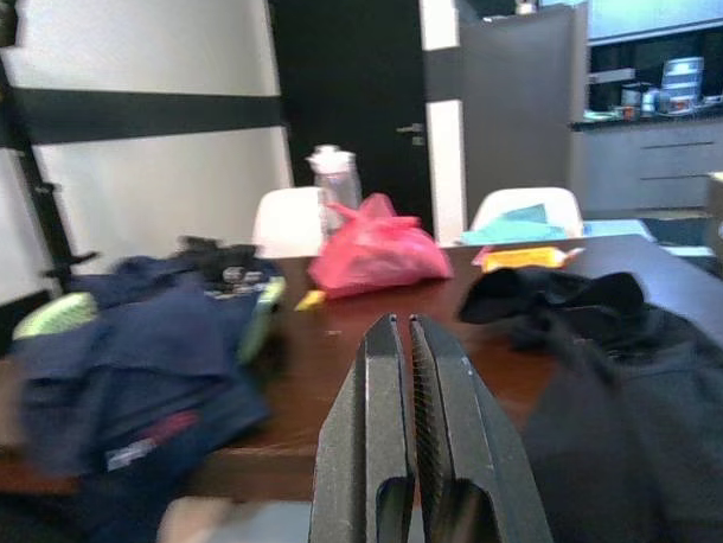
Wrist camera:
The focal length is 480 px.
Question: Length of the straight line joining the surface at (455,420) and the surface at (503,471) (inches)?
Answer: 0.4in

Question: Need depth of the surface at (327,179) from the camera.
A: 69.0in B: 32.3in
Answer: B

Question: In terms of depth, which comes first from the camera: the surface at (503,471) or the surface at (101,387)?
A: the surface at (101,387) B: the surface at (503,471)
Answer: B

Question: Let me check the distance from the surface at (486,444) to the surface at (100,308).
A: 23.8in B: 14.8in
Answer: A

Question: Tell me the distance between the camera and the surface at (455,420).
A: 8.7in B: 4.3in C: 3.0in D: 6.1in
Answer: C

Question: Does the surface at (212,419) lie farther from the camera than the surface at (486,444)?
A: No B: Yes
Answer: B

